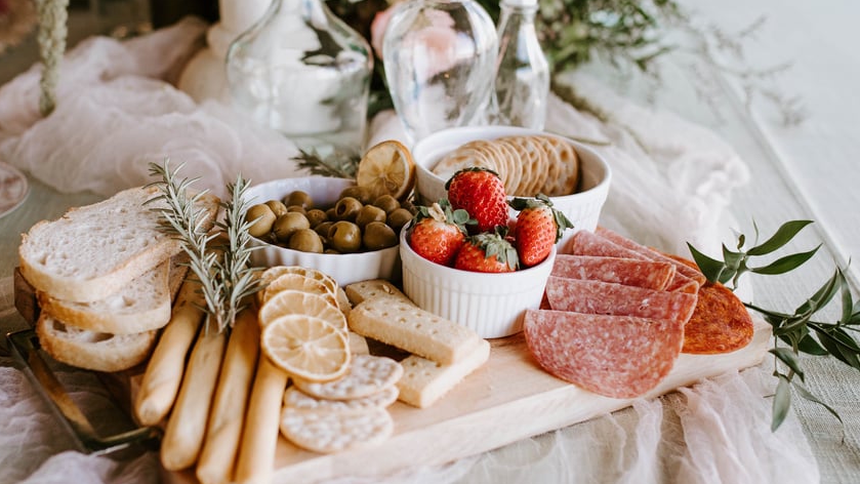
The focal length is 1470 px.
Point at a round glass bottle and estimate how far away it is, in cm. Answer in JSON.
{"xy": [301, 51], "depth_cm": 124.0}
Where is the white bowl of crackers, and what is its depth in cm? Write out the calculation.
Location: (518, 166)
Endpoints: (415, 147), (608, 187)
Span in pixels = sqrt((608 - 415)^2 + (187 - 147)^2) = 197 px
Physical span: about 14.5 cm
Distance = focal length * physical span / span in pixels = 1470 * 14.5 / 197 = 108.2 cm
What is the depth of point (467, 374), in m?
0.923
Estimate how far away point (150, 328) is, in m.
0.915
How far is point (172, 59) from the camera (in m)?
1.421
